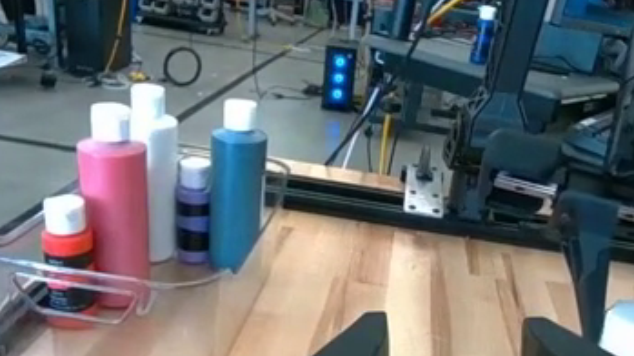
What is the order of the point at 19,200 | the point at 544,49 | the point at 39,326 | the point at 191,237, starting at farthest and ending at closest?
1. the point at 19,200
2. the point at 544,49
3. the point at 191,237
4. the point at 39,326

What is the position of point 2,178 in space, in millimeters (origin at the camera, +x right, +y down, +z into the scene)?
(-1347, 15, 2779)

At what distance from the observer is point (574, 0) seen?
3.475 ft

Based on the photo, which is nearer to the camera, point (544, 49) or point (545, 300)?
point (545, 300)

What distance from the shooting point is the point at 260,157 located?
0.544m

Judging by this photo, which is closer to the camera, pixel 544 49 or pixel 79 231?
pixel 79 231

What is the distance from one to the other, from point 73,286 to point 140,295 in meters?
0.040

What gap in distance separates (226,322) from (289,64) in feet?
16.153

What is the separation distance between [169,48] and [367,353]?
5366mm

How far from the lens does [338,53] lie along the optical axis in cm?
391.2

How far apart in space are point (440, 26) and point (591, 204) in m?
1.092

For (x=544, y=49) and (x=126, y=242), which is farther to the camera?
(x=544, y=49)

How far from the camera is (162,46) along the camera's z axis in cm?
526.7

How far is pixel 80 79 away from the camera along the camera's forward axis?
14.133ft

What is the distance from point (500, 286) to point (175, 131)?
363mm

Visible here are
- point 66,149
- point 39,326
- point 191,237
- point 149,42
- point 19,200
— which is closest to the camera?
point 39,326

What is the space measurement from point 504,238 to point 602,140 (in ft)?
1.402

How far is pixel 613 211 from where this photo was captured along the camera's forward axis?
28.0 centimetres

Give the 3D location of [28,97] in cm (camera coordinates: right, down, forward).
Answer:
(-171.0, -47.0, 387.3)

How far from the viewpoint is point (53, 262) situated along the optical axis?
464 mm

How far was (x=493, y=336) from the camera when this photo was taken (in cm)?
52.1

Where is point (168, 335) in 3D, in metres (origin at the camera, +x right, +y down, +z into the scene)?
(-0.107, 0.115, 0.438)

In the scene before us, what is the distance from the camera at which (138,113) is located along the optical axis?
54.1 centimetres
